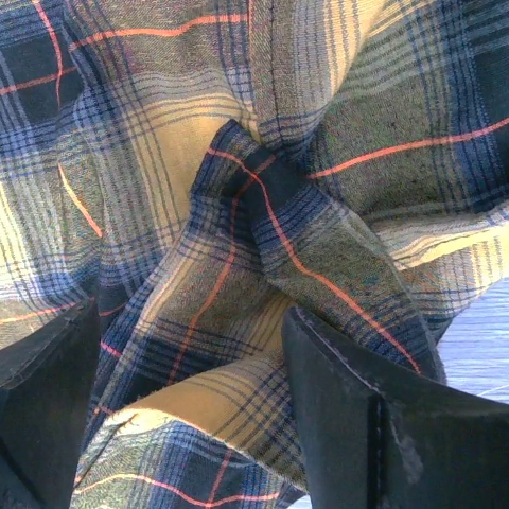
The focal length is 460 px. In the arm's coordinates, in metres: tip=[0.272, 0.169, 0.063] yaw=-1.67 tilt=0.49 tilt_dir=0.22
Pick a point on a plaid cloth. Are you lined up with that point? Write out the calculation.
Plaid cloth: at (209, 163)
Spot straight below the gripper: (202, 278)
Gap right in the image ≈ 0.002 m
Gap up in the image ≈ 0.043 m
Image right, in the arm's axes = (cos(yaw), sin(yaw)) = (cos(-1.67), sin(-1.67)) = (-0.099, -0.995)
Image up, in the arm's axes = (-sin(yaw), cos(yaw)) = (0.995, -0.099)
Move = gap right × image right + gap up × image up = 0.002 × (-0.099, -0.995) + 0.043 × (0.995, -0.099) = (0.043, -0.006) m
Goal = tip + move = (0.272, 0.169) + (0.043, -0.006) = (0.315, 0.163) m
Length of the move = √(0.043² + (-0.006)²) = 0.043 m
Lined up (within 0.02 m)? 0.043 ≥ 0.02, so no
